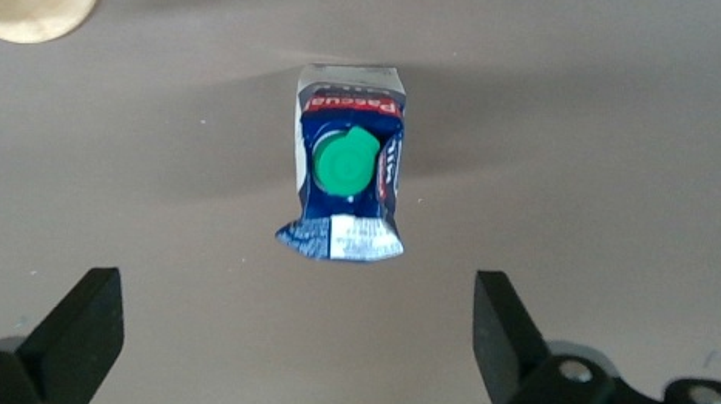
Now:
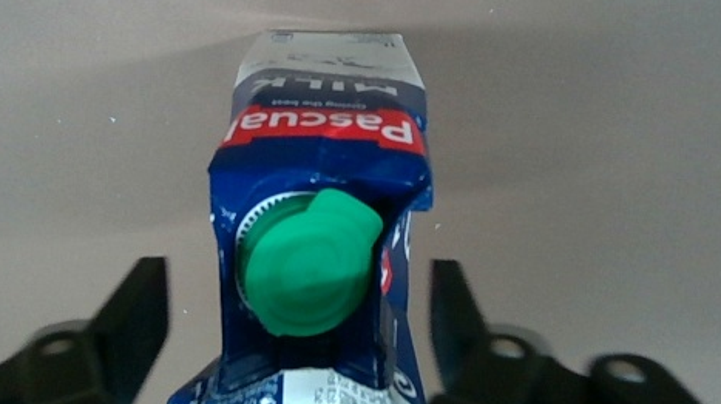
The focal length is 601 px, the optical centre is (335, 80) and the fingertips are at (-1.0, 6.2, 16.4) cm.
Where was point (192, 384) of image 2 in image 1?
[288, 224]
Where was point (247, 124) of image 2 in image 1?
[315, 102]
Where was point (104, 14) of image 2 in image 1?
[202, 51]
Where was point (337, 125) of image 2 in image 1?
[358, 103]
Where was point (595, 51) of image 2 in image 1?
[525, 81]
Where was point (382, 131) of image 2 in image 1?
[380, 107]
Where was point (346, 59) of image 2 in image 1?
[360, 80]
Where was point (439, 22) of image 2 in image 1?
[419, 60]
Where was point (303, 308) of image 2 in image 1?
[343, 183]
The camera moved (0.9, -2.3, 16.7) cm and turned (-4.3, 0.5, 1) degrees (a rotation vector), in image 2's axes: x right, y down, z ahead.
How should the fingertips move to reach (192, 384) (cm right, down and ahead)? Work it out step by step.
In image 1: (288, 224)
Lens distortion: small
Corrected for the turn = (288, 224) rotated by (4.3, -0.5, -1) degrees = (286, 178)
Parallax in y = 178 - 384 = -206 px
Pixels from centre = 178 - 80 = 98 px
Depth = (focal length * move down - pixels from centre * move ahead) / parallax = (601 * (-2.3) - 98 * 16.7) / (-206) = (-1382.3 - 1636.6) / (-206) = -3018.9 / (-206) = 14.7 cm
Right of the camera = (x - centre x) * depth / focal length = (192 - 335) * 14.7 / 601 = -3.5 cm
Down from the camera = (y - centre y) * depth / focal length = (384 - 80) * 14.7 / 601 = 7.4 cm
Offset = (right, down, depth) - fingertips = (-3.5, 7.4, 14.7) - (-1.0, 6.2, 16.4) = (-2.5, 1.2, -1.7) cm
Between the fingers? maybe
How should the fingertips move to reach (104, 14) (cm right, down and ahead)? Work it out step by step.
In image 1: (202, 51)
Lens distortion: small
Corrected for the turn = (202, 51) rotated by (4.3, -0.5, -1) degrees = (195, 8)
Parallax in x = 195 - 104 = 91 px
Pixels from centre = 195 - 335 = -140 px
Depth = (focal length * move right - pixels from centre * move ahead) / parallax = (601 * 0.9 - (-140) * 16.7) / 91 = (540.9 - (-2338)) / 91 = 2878.9 / 91 = 31.6 cm
Right of the camera = (x - centre x) * depth / focal length = (104 - 335) * 31.6 / 601 = -12.1 cm
Down from the camera = (y - centre y) * depth / focal length = (14 - 80) * 31.6 / 601 = -3.5 cm
Offset = (right, down, depth) - fingertips = (-12.1, -3.5, 31.6) - (-1.0, 6.2, 16.4) = (-11.1, -9.7, 15.2) cm
Between the fingers? no
